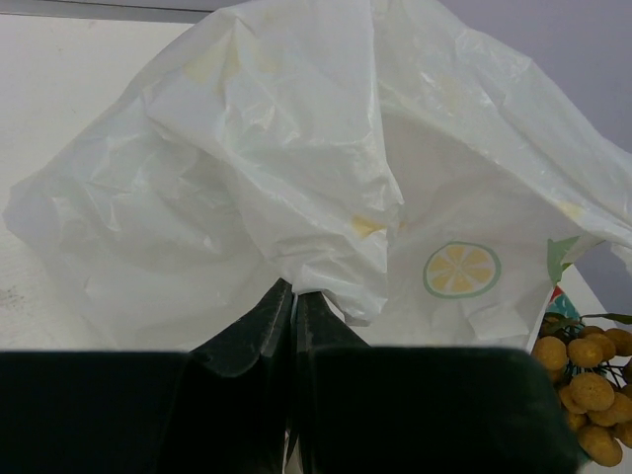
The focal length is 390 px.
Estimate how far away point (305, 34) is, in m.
0.138
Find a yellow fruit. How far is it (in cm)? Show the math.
Pixel: (591, 390)
Opposite edges: (591, 372), (591, 410)
Span in the image = 410 - 372 = 38 px
Actual span ≈ 2.9 cm
Distance from the camera = focal length · actual span / span in the image = 390 · 2.9 / 38 = 29.8 cm
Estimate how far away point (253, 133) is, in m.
0.126
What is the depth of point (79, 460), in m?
0.029
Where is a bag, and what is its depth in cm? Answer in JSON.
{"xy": [235, 172], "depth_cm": 12.3}
